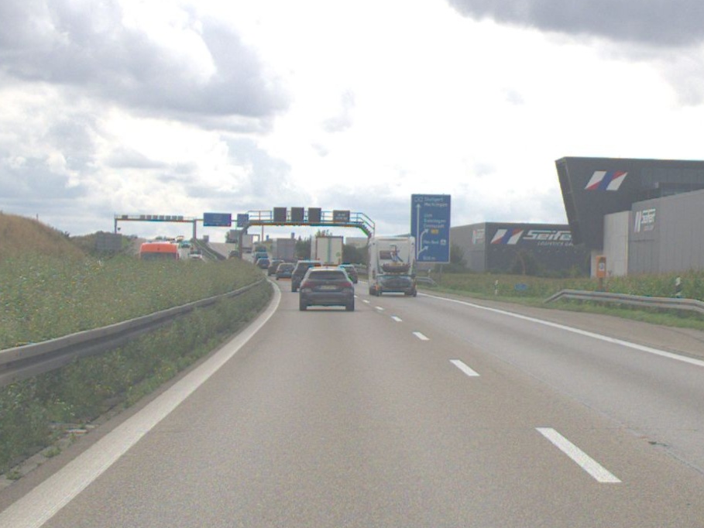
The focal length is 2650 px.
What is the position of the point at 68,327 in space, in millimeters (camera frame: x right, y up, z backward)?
(-2817, -630, -26373)

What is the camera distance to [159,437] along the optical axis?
23.3 meters

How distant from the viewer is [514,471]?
64.5 feet

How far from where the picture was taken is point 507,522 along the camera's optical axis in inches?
627

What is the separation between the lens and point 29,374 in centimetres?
2216

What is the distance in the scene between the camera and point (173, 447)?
72.4ft

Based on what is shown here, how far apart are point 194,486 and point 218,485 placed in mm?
205

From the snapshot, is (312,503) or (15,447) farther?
(15,447)

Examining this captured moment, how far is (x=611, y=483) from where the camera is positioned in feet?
61.8

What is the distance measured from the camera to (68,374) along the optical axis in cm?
2472

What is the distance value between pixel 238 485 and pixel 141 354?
1237 cm

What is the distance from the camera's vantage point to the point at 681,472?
779 inches

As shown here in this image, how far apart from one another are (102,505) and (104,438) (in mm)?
6450

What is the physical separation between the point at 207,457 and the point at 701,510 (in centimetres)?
554

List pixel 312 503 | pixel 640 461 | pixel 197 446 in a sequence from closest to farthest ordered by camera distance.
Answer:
pixel 312 503, pixel 640 461, pixel 197 446

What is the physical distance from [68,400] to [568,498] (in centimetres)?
933

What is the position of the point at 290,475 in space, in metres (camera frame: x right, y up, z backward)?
(-0.44, -1.53, -19.24)

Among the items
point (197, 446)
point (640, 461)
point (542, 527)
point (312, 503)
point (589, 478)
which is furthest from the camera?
point (197, 446)

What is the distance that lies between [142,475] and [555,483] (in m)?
3.01

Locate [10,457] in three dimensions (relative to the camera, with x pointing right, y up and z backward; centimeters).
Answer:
(-253, -142, -1964)

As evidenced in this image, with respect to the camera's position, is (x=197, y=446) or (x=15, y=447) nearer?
(x=15, y=447)

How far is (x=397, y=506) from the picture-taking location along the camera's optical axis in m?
16.9

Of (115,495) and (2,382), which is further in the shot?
(2,382)
